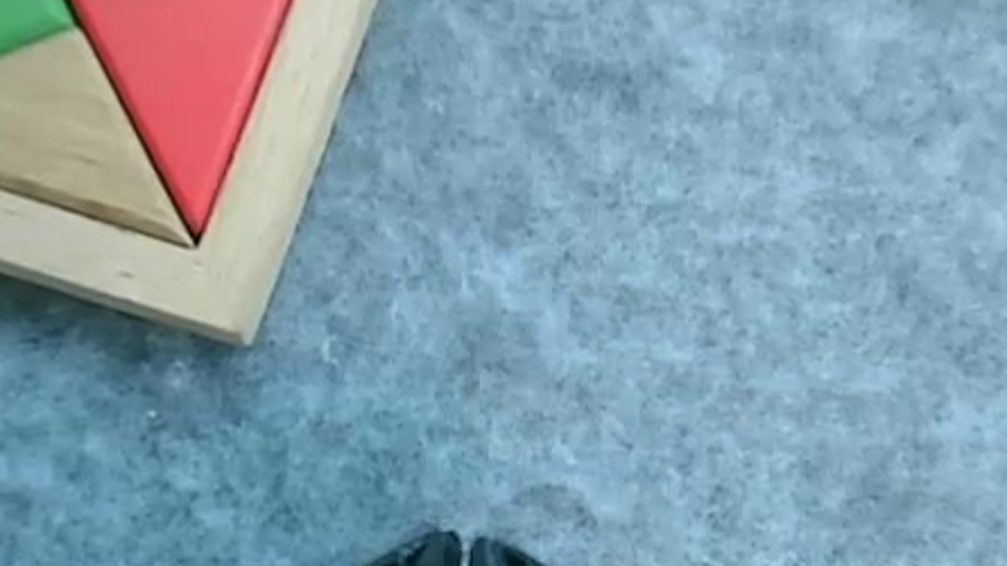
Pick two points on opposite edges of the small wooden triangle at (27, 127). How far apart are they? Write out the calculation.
True size ≈ 2.2 cm
Edges: (9, 188), (57, 35)
Apparent size = √((57 - 9)² + (188 - 35)²) = 160 px
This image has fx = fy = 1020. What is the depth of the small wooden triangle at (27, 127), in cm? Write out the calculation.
Distance from the camera = focal length × true size / apparent size = 1020 × 2.2 / 160 = 14.0 cm
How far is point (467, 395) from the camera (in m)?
0.145
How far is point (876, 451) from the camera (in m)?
0.152
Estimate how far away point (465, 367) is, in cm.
14.6
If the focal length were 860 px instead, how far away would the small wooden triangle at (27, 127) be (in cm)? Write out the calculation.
Distance from the camera = focal length × true size / apparent size = 860 × 2.2 / 160 = 11.8 cm
